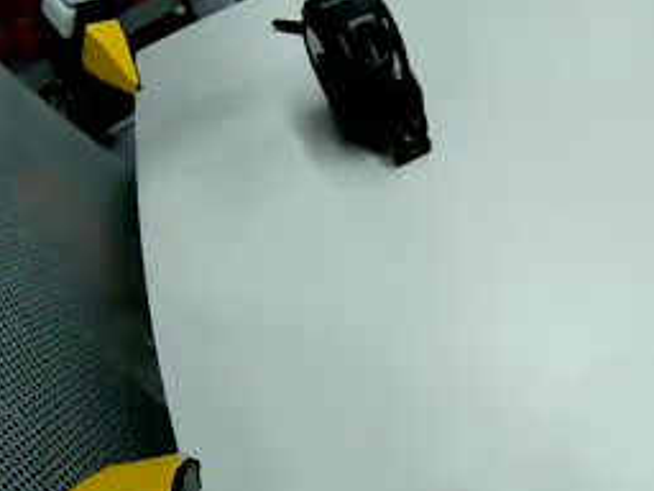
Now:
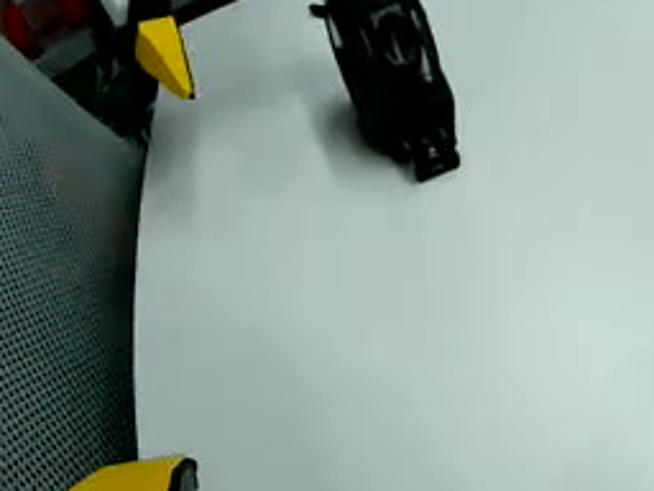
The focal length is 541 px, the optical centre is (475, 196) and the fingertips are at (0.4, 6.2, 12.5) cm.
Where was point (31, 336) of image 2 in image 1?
[51, 338]
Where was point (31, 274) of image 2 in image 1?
[39, 281]
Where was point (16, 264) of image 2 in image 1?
[25, 271]
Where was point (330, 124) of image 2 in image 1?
[309, 122]
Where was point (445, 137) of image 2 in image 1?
[418, 126]
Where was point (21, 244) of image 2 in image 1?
[28, 251]
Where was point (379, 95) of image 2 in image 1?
[354, 94]
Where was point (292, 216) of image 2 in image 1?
[286, 204]
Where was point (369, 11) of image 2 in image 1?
[347, 20]
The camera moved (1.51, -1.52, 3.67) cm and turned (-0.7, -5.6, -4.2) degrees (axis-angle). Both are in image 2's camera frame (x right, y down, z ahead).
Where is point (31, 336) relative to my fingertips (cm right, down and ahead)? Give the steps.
Same point in image 1: (51, 338)
Lens distortion: too large to triangulate
Estimated depth ≈ 18.4 cm
Right of the camera ≈ -20.9 cm
Down from the camera ≈ 6.6 cm
From the fingertips = (right, down, depth) - fingertips = (-20.9, 6.6, 18.4) - (0.4, 6.2, 12.5) = (-21.3, 0.4, 5.9) cm
If I closed now, would that point be between the fingertips? no
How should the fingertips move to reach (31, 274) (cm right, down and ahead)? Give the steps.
Same point in image 1: (39, 281)
Lens distortion: too large to triangulate
Estimated depth ≈ 20.4 cm
Right of the camera ≈ -22.5 cm
Down from the camera ≈ 4.0 cm
From the fingertips = (right, down, depth) - fingertips = (-22.5, 4.0, 20.4) - (0.4, 6.2, 12.5) = (-22.9, -2.2, 7.9) cm
If I closed now, would that point be between the fingertips? no
